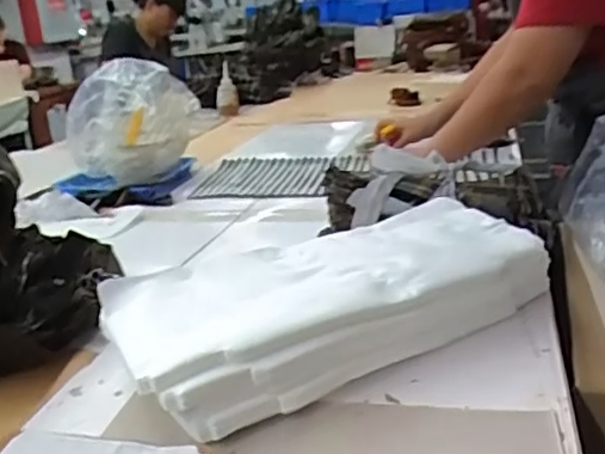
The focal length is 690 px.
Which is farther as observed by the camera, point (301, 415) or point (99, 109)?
point (99, 109)

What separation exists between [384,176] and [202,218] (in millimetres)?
341

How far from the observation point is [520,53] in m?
1.01

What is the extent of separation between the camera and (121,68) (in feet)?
4.27

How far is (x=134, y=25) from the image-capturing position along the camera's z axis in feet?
8.37

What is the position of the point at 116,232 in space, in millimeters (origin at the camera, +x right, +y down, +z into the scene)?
(-312, 9, 1148)

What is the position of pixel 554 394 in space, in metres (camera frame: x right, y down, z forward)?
(0.206, 0.137, 0.578)

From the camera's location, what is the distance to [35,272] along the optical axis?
746mm

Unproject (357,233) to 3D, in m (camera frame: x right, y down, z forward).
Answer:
(0.060, 0.007, 0.760)

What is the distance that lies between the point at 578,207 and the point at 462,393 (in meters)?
0.46

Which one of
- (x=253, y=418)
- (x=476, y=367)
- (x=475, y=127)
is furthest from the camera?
(x=475, y=127)

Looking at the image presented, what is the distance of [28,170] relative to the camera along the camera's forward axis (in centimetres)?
171.4

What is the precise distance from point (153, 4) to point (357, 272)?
223.6 cm

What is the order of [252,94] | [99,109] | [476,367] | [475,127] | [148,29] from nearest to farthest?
1. [476,367]
2. [475,127]
3. [99,109]
4. [252,94]
5. [148,29]

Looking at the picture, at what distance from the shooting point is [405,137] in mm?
1459

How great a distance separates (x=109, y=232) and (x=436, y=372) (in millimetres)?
700

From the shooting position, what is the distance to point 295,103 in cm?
254.8

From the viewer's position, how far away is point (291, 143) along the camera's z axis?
1.94m

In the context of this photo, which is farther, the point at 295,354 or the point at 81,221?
the point at 81,221

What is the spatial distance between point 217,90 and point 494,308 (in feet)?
5.28

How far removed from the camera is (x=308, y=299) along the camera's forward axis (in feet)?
1.99

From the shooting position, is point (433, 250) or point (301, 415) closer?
point (301, 415)

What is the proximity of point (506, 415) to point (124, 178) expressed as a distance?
94.2 centimetres
